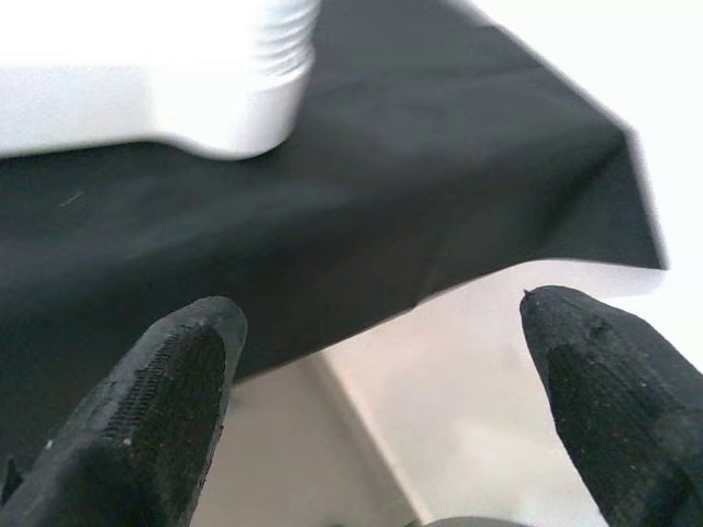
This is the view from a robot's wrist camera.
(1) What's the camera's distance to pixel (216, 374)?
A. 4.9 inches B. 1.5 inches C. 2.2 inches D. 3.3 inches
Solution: D
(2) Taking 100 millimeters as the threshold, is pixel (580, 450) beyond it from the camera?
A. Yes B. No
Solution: B
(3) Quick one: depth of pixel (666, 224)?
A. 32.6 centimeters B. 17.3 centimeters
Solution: A
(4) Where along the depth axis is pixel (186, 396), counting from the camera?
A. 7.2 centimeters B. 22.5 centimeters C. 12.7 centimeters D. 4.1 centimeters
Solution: A
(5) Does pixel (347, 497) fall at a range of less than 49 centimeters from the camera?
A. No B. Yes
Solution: A
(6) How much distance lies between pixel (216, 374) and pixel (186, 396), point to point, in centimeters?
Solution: 1.2 centimeters
